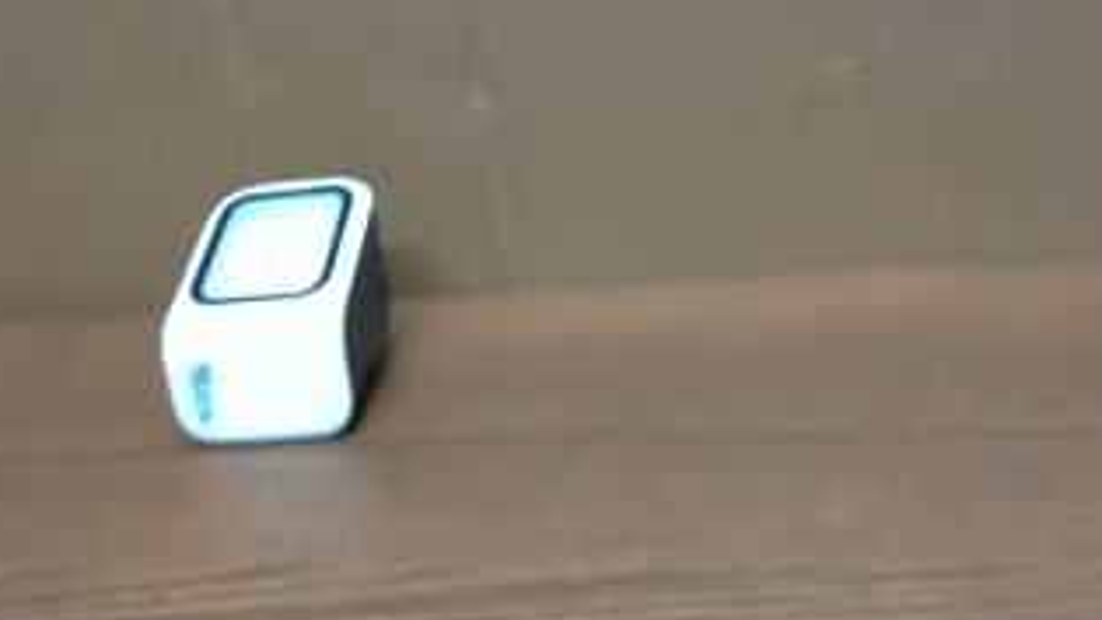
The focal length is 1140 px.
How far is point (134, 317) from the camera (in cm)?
71.4
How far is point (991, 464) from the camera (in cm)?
43.6
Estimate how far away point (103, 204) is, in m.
0.703
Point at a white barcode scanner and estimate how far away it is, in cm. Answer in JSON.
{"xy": [274, 327], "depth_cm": 51.7}
